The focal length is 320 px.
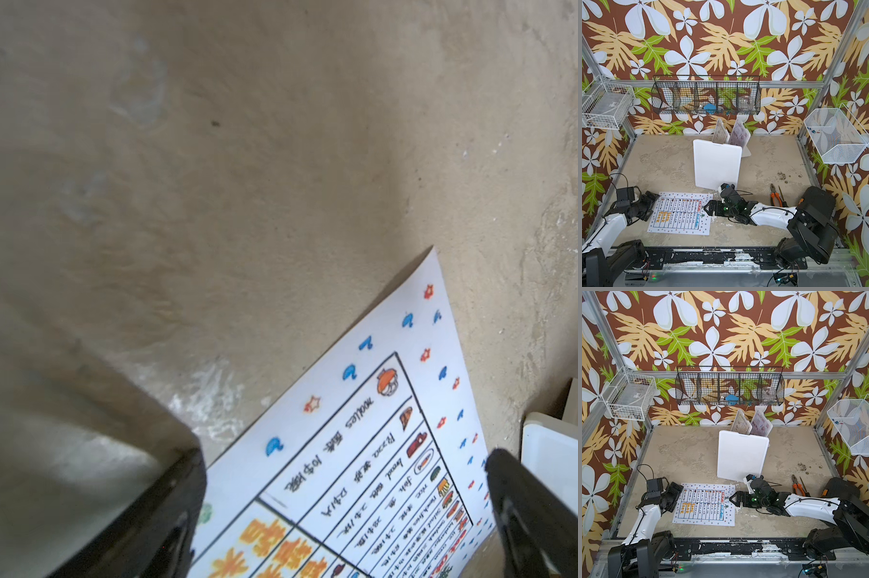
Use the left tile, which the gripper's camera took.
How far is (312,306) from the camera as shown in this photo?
0.347ft

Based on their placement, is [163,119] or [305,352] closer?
[163,119]

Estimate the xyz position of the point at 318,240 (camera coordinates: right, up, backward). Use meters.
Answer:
(0.010, 0.014, -0.099)

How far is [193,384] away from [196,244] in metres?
0.036

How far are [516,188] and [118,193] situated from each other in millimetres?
162

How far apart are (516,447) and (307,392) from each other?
0.825ft

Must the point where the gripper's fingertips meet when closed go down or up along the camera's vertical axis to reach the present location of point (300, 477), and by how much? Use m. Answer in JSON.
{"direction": "down", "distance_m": 0.019}

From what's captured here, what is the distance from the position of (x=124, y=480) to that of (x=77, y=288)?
2.01 inches

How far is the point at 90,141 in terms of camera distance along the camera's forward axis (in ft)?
0.232

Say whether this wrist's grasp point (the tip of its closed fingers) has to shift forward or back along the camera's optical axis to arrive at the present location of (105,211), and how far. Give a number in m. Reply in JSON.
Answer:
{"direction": "back", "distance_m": 0.019}

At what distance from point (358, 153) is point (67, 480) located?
11.0cm

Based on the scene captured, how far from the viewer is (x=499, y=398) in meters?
0.202

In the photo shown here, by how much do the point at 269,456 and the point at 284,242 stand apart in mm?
71

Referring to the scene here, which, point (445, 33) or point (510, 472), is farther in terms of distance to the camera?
point (445, 33)

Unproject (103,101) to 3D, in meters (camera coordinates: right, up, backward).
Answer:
(-0.034, 0.034, -0.069)

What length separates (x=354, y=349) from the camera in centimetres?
12.1

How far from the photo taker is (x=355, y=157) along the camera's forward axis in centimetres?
9.6

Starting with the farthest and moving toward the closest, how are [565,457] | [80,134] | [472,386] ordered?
1. [565,457]
2. [472,386]
3. [80,134]

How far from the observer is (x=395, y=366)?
13.5 centimetres

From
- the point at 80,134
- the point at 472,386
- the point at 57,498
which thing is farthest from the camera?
the point at 472,386

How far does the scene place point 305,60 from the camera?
0.082 m

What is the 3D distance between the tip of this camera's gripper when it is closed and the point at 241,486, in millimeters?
42

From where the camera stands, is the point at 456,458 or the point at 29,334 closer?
the point at 29,334

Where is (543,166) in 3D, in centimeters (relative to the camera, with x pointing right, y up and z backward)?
(13.2, 6.0, -14.5)

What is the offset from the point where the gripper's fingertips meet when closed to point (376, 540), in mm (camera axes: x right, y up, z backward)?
(30, -80, -79)

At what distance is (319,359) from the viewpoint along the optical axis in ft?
0.375

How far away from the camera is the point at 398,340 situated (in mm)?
131
